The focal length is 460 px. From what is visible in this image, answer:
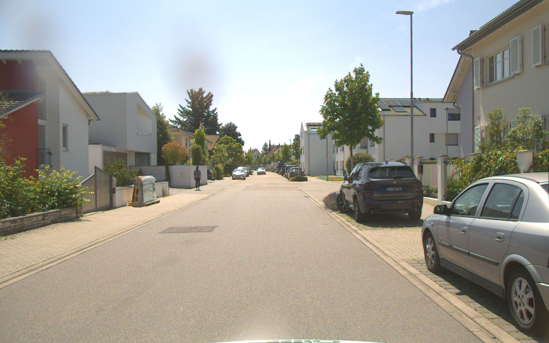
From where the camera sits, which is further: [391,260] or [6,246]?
[6,246]

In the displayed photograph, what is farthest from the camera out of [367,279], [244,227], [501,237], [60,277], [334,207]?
[334,207]

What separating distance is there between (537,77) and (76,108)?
21.2m

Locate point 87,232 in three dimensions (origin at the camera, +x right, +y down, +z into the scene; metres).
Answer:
(-4.90, 1.56, 11.82)

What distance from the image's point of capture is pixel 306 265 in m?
7.48

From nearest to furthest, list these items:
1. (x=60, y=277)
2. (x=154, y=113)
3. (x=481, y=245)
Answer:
1. (x=481, y=245)
2. (x=60, y=277)
3. (x=154, y=113)

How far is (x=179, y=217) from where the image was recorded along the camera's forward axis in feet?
51.9

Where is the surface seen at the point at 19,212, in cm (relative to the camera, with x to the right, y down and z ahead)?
(-664, 107, 1182)

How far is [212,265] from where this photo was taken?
7.60 meters

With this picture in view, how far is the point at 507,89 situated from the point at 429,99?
45.0 meters

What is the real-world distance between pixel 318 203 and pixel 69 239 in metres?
13.0

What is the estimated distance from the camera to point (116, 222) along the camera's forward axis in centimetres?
1411

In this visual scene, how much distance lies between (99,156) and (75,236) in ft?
69.7

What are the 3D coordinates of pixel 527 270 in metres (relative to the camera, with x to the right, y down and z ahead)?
(2.32, 0.91, 4.32)

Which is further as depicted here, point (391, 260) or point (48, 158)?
point (48, 158)

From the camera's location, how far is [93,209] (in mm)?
16311

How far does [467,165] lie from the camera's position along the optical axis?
15174mm

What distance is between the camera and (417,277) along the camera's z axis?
22.3 ft

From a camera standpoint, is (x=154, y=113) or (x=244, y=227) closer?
(x=244, y=227)

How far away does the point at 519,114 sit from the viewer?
56.7ft

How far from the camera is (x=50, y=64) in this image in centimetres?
2069

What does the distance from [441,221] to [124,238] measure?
7.60m

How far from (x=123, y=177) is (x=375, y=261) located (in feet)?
48.0
